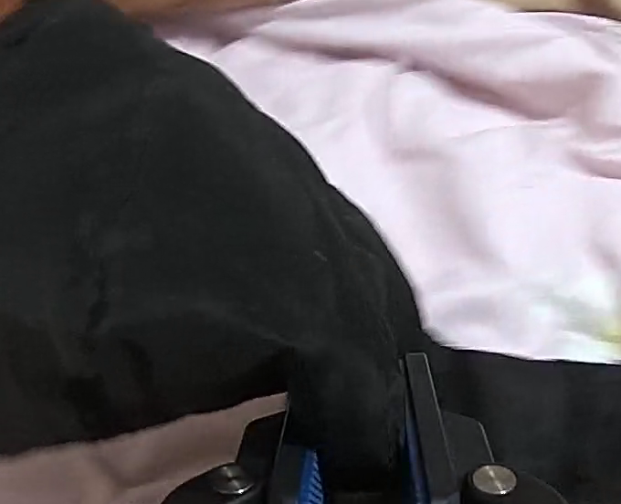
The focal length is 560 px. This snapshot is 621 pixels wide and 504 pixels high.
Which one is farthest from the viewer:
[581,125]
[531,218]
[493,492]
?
[581,125]

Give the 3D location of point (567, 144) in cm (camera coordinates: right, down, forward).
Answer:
(20.2, -8.4, 40.6)

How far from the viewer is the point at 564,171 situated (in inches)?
15.29

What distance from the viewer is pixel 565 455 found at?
151mm

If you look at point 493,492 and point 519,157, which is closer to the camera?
point 493,492

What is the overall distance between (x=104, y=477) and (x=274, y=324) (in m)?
0.148

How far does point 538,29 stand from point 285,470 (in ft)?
1.552

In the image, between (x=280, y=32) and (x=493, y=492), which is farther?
(x=280, y=32)

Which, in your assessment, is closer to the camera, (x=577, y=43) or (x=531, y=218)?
(x=531, y=218)

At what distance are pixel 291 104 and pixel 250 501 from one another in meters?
0.347

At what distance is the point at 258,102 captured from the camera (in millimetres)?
392

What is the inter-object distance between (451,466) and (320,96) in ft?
1.168

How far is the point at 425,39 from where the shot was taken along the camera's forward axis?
43.7 centimetres

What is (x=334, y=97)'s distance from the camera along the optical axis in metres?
0.404

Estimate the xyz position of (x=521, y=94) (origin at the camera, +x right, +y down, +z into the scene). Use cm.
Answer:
(17.5, -13.1, 43.3)

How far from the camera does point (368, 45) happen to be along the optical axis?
1.446 feet

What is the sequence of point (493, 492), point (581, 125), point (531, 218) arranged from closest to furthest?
point (493, 492) → point (531, 218) → point (581, 125)

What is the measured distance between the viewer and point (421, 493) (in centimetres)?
7.7

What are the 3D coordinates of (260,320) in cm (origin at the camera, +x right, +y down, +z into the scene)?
(-0.9, 1.2, 9.7)

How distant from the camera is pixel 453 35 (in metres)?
0.436

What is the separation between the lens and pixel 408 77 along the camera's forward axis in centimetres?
43.1

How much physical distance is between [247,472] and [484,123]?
0.377 m
